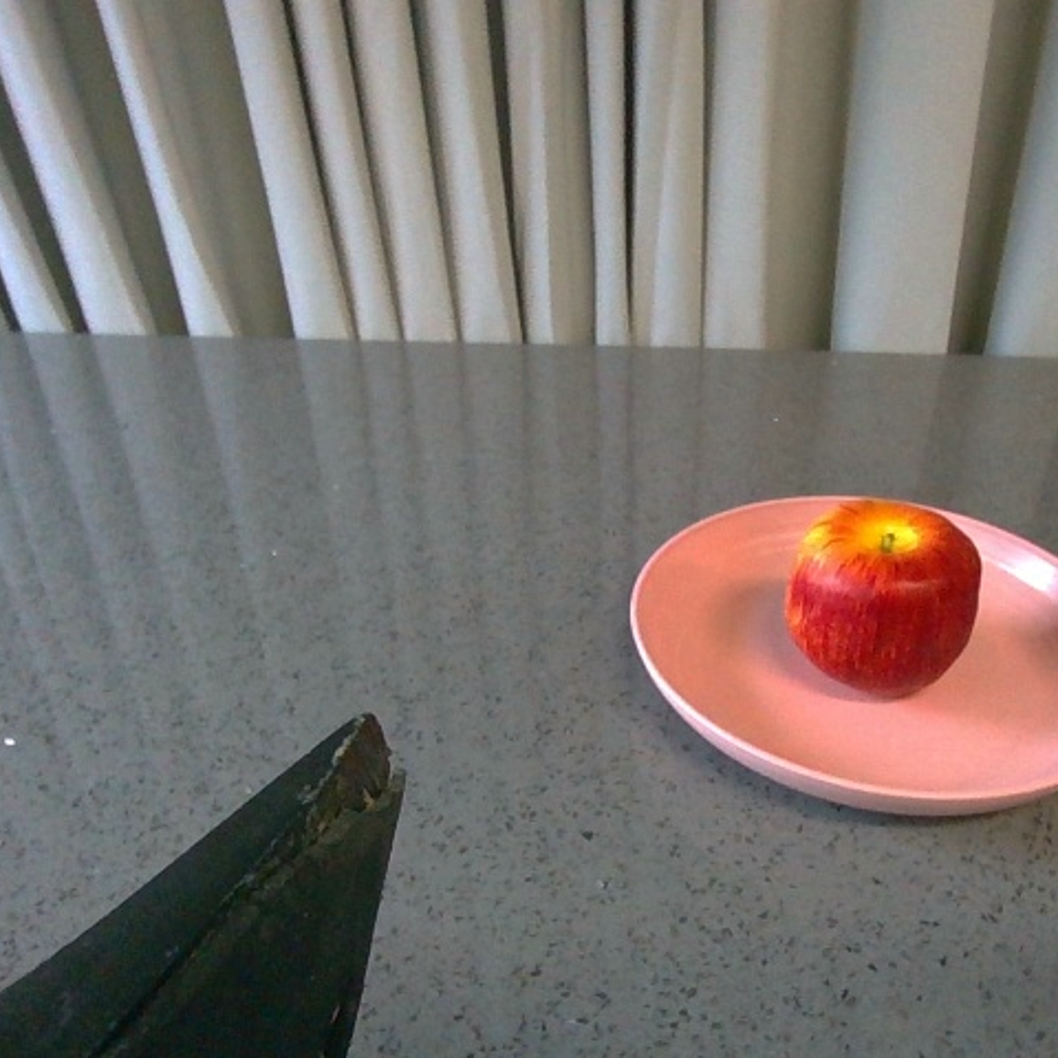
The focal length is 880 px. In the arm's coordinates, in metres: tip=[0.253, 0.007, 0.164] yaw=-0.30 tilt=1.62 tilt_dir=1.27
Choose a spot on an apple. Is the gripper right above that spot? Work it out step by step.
Apple: pixel (884, 598)
Spot straight below the gripper: below the picture
Gap right in the picture ~ 0.072 m
Gap up in the picture ~ 0.177 m
Picture right, in the arm's axes = (cos(yaw), sin(yaw)) = (cos(-0.30), sin(-0.30)) = (0.955, -0.296)
Picture up, in the arm's axes = (-sin(yaw), cos(yaw)) = (0.296, 0.955)
Move = gap right * picture right + gap up * picture up = 0.072 * (0.955, -0.296) + 0.177 * (0.296, 0.955) = (0.121, 0.148) m
Target = tip + move = (0.253, 0.007) + (0.121, 0.148) = (0.374, 0.155) m
Distance to move = sqrt(0.121**2 + 0.148**2) = 0.191 m
Lined up (within 0.02 m)? 0.191 >= 0.02, so no
